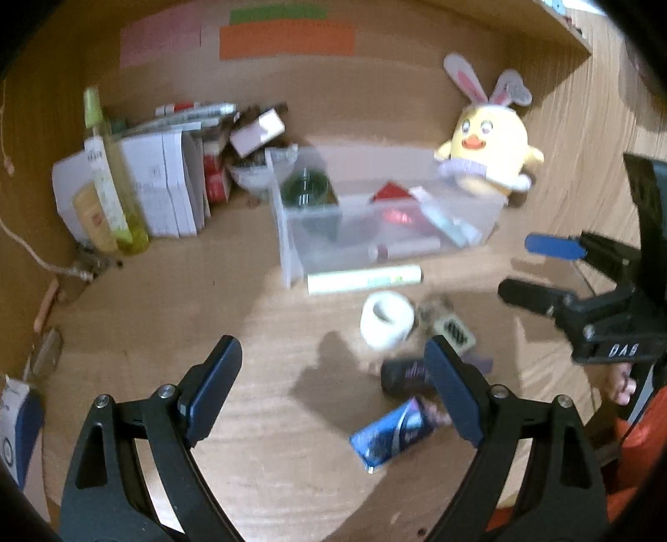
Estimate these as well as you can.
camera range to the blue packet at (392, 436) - 127 millimetres
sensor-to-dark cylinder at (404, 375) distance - 140 millimetres
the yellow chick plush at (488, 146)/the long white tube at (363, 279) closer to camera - the long white tube
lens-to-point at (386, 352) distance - 186 millimetres
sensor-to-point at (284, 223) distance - 182 millimetres
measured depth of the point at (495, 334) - 196 millimetres
